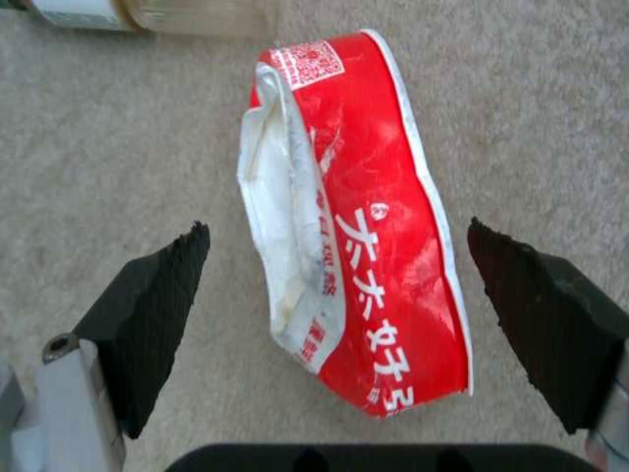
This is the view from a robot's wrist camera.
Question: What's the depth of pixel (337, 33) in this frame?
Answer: Roughly 20.8 centimeters from the viewpoint.

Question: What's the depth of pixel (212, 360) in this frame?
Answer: Roughly 17.9 centimeters from the viewpoint.

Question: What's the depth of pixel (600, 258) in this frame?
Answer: Roughly 19.0 centimeters from the viewpoint.

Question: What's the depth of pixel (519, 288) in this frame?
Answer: Roughly 9.8 centimeters from the viewpoint.

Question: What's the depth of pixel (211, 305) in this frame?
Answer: Roughly 18.3 centimeters from the viewpoint.

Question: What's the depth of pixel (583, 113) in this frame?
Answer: Roughly 20.3 centimeters from the viewpoint.

